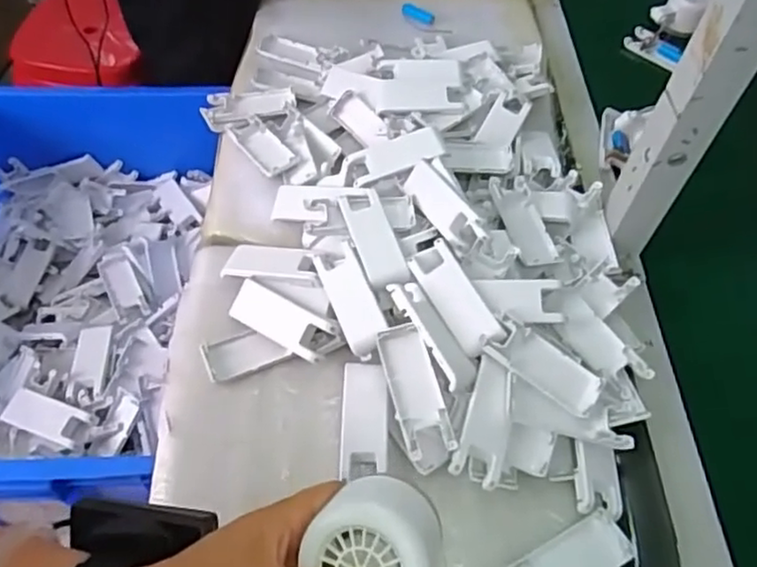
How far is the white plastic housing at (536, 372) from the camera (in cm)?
53.7
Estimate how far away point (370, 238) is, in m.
0.596
